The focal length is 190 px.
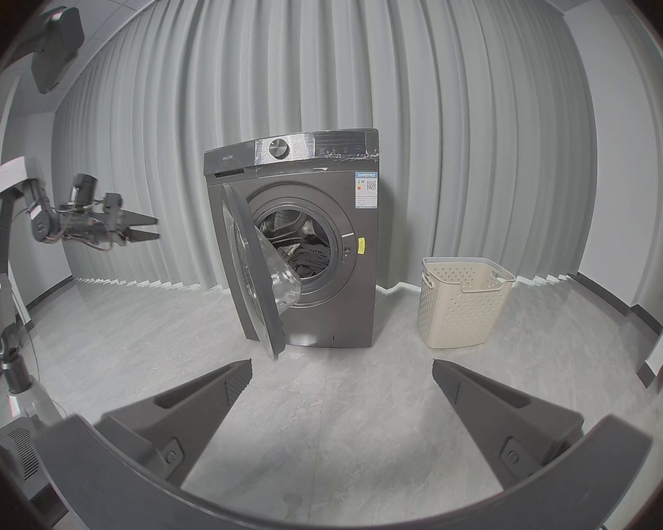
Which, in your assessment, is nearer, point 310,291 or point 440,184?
point 310,291

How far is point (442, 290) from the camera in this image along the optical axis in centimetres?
65.3

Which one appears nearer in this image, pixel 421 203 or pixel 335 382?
pixel 335 382

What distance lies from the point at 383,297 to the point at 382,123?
1030mm

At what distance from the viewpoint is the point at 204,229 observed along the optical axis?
122.7 cm

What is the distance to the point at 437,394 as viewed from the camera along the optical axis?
562mm

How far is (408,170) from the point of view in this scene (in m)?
1.012

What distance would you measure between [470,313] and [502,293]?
16.1cm

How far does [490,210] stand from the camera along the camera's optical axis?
1.020 metres

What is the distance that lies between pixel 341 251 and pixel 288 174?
300 mm

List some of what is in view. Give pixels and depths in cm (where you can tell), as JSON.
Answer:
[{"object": "machine", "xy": [300, 239]}, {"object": "basket", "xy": [460, 299], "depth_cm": 64.5}, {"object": "swung door", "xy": [255, 270]}]

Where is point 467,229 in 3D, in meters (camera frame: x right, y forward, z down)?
(0.880, 1.083, -0.231)

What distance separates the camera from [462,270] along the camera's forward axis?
84.3 cm

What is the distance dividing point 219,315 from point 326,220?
3.088ft

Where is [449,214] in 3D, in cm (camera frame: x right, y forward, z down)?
(72.9, 106.3, -31.4)

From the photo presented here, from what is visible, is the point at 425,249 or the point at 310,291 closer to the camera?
the point at 310,291

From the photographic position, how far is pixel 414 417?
50.4cm

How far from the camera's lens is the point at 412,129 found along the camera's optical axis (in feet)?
2.957
